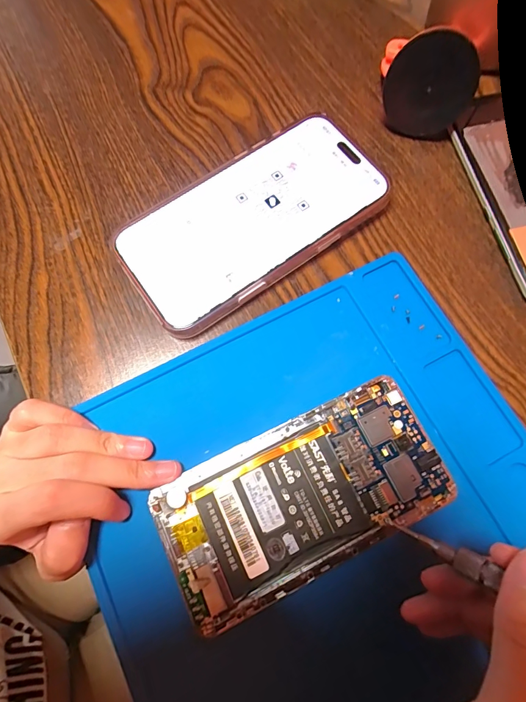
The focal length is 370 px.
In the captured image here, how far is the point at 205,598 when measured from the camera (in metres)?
0.172

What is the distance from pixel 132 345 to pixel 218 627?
0.482 ft

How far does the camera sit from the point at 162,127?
0.259 metres

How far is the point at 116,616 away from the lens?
17.8cm

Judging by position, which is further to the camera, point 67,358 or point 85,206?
point 85,206

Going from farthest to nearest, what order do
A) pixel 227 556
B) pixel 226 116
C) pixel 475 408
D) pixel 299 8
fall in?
1. pixel 299 8
2. pixel 226 116
3. pixel 475 408
4. pixel 227 556

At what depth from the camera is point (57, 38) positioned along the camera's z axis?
0.283 meters

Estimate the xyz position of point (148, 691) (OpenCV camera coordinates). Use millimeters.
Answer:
(-53, 157, 172)

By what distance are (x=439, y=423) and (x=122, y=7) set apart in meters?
0.384

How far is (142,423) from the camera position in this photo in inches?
7.88

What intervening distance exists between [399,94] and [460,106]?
3.9 cm

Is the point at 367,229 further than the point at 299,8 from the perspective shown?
No

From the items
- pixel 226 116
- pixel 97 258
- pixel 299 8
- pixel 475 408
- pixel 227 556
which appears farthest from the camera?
pixel 299 8

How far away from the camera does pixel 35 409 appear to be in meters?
0.184

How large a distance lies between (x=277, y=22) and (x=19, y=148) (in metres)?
0.217

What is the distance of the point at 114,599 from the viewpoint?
179mm

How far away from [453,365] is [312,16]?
29.3 centimetres

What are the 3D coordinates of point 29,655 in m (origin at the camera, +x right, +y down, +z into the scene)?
(-0.208, 0.271, 0.332)

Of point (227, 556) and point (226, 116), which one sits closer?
point (227, 556)

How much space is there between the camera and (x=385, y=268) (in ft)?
0.743

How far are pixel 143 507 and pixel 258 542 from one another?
6.1 centimetres

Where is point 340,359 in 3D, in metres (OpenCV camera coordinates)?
(0.044, 0.005, 0.211)

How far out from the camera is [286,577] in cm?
17.5
